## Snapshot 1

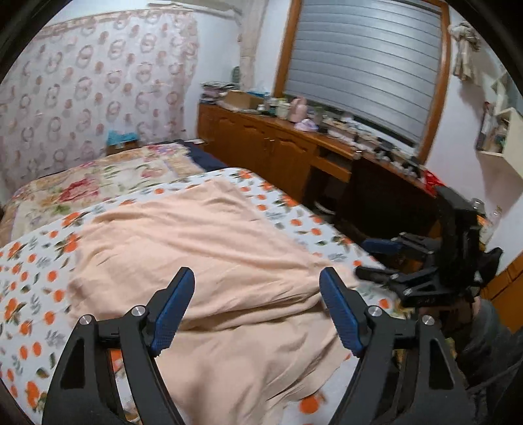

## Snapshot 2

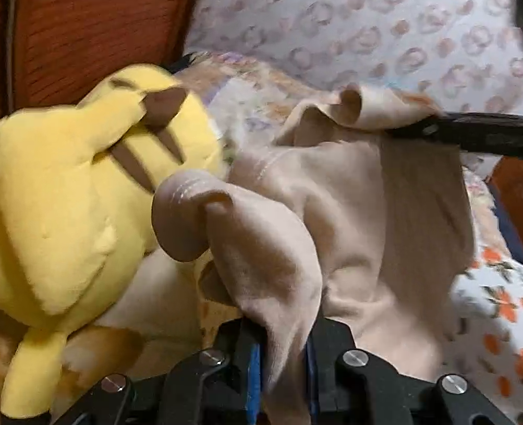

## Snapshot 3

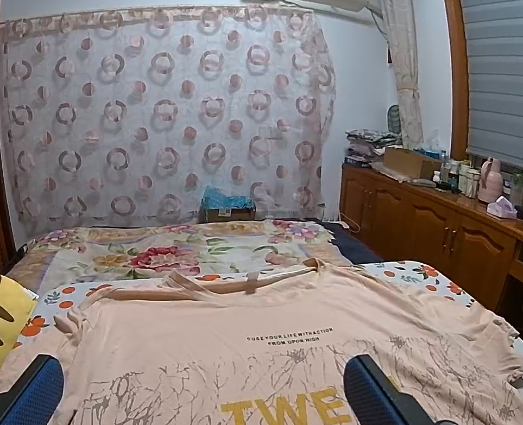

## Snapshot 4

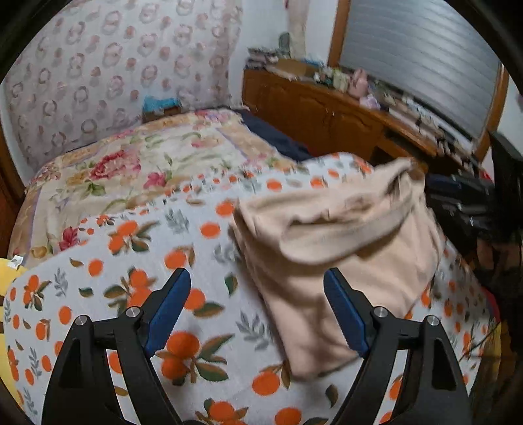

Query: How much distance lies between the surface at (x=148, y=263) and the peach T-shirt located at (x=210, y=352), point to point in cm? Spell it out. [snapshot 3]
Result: Eighty-seven centimetres
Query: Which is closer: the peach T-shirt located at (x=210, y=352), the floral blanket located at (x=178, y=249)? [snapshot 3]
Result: The peach T-shirt
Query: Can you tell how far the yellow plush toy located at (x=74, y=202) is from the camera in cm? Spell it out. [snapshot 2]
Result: Twenty-six centimetres
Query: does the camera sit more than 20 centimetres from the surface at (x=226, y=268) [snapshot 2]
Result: No
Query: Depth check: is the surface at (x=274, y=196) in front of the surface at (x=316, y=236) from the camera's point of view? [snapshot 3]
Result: No
